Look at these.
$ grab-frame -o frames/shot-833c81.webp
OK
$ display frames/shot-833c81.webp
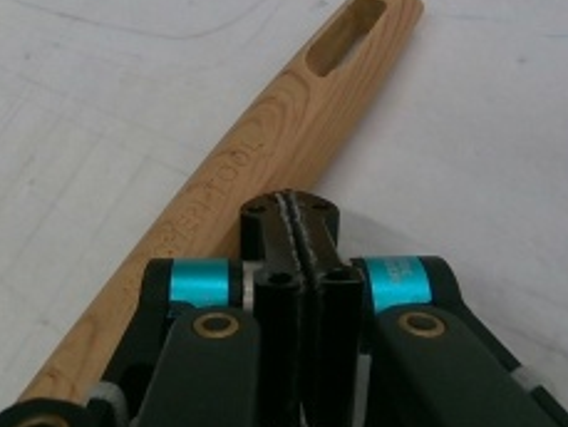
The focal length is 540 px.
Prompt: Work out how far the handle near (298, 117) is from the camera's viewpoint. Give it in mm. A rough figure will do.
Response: around 106mm

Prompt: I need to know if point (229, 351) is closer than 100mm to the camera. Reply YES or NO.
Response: YES

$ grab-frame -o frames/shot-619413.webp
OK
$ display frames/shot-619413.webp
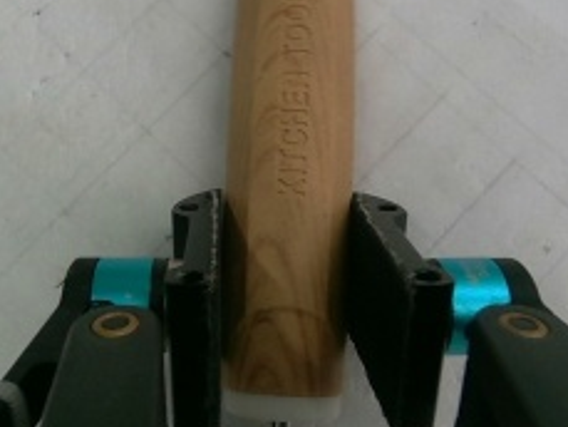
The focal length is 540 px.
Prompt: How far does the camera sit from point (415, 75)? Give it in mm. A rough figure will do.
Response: around 116mm

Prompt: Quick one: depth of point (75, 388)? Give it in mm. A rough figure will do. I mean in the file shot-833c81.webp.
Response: around 85mm

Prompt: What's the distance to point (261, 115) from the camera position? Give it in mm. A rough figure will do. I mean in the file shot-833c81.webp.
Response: around 104mm

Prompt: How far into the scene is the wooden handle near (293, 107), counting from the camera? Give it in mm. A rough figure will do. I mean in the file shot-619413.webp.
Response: around 101mm

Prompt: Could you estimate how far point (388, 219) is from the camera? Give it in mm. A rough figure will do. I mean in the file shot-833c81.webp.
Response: around 110mm

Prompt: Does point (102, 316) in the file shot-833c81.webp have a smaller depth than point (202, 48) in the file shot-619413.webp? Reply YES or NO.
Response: YES

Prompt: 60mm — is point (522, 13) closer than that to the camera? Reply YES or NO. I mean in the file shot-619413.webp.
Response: NO

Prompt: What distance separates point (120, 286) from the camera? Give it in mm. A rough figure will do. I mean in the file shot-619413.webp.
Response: around 73mm

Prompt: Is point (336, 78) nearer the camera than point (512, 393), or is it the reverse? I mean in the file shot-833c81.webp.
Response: point (512, 393)

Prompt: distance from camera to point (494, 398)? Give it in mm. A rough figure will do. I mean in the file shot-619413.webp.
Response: around 64mm

